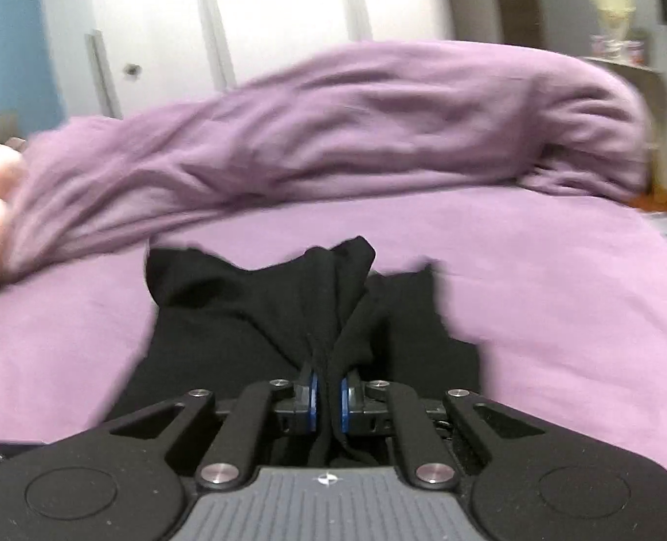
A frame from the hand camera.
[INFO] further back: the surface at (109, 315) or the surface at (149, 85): The surface at (149, 85).
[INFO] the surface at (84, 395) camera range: 10 inches.
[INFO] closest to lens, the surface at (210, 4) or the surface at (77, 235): The surface at (77, 235).
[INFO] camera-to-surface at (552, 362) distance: 8 inches.
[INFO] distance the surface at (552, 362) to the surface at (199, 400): 9 inches.
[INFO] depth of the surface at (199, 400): 3 inches.
